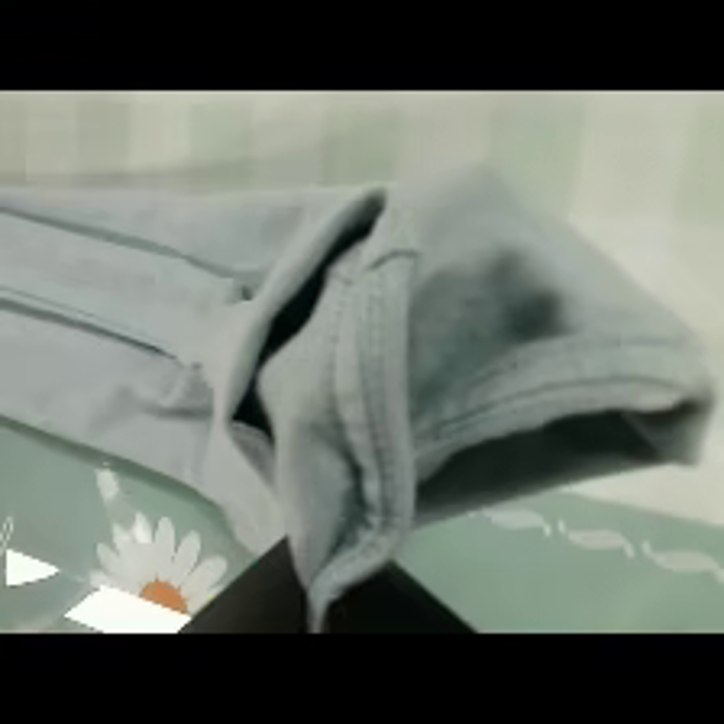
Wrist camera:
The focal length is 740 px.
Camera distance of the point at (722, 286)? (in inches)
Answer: Roughly 11.3 in
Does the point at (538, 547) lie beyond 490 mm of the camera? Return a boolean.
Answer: False
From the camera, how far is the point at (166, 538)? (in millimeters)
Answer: Roughly 445 mm
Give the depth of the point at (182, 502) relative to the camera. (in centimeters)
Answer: Roughly 43.4 cm
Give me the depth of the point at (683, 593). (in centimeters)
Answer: Roughly 31.6 cm
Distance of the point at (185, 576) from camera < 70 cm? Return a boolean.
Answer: True
